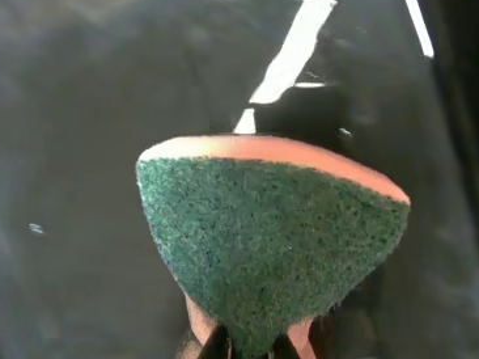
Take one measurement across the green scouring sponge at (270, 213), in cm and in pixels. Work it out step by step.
Physical span: about 4.4 cm
Endpoints: (209, 137), (339, 299)
Span in the image = sqrt((339 - 209)^2 + (299 - 137)^2) = 208 px
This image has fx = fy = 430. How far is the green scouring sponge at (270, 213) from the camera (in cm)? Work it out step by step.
Distance from the camera = focal length * physical span / span in the image = 430 * 4.4 / 208 = 9.1 cm
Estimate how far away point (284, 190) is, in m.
0.083
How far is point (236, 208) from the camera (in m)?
0.084
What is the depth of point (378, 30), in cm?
12.0
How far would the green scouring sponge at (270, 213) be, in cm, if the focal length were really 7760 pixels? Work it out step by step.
Distance from the camera = focal length * physical span / span in the image = 7760 * 4.4 / 208 = 164.2 cm
